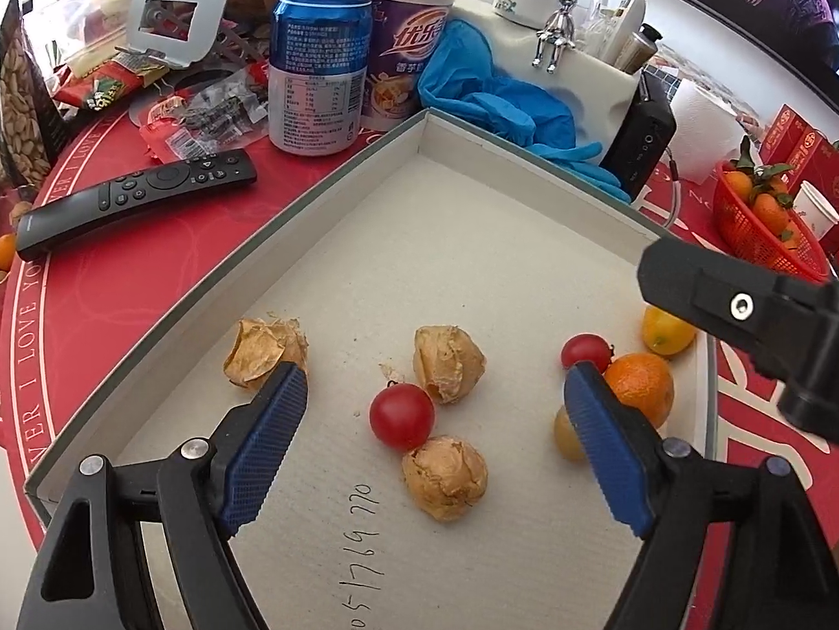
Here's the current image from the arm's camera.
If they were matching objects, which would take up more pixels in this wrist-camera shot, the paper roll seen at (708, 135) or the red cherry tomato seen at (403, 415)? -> The red cherry tomato
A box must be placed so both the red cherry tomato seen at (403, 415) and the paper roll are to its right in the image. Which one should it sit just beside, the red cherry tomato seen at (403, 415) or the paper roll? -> The red cherry tomato
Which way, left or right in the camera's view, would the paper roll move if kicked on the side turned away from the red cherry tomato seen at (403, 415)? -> Left
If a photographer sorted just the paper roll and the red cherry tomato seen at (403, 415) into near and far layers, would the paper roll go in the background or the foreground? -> The background
